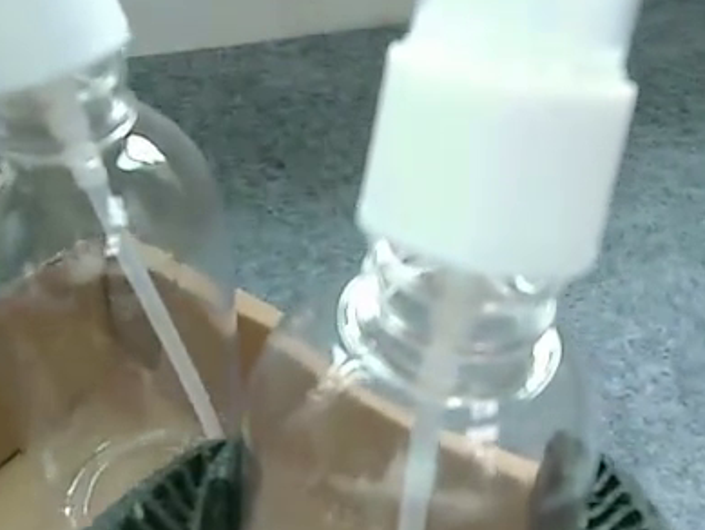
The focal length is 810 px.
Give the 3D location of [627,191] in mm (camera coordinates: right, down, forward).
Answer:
(92, -24, 275)

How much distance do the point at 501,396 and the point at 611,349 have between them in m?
0.146

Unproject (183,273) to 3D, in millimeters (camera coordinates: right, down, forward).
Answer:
(-26, 1, 124)

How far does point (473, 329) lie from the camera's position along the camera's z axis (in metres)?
0.082

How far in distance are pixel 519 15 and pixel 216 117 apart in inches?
9.35

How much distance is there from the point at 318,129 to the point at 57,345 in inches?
7.08

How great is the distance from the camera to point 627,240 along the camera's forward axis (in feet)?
0.839

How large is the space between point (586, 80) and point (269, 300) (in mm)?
168

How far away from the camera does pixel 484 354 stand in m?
0.084

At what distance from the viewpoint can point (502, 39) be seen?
6.5cm

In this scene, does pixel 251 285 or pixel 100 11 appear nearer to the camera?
pixel 100 11

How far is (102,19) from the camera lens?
0.099 meters

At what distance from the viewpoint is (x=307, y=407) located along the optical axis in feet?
0.306

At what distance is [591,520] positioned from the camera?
4.12 inches

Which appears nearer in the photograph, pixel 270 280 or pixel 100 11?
pixel 100 11

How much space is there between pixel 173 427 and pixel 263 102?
17.5cm

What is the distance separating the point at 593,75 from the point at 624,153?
0.238 m

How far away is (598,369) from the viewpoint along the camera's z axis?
21.7 centimetres

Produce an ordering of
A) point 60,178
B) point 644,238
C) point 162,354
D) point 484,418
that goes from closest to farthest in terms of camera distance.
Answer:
1. point 484,418
2. point 60,178
3. point 162,354
4. point 644,238

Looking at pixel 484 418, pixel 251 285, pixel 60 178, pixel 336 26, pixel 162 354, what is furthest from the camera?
pixel 336 26

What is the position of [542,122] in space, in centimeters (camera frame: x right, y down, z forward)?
(1.5, -1.1, 6.7)

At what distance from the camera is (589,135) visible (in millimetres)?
69

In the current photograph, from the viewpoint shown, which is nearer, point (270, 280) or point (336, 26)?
point (270, 280)
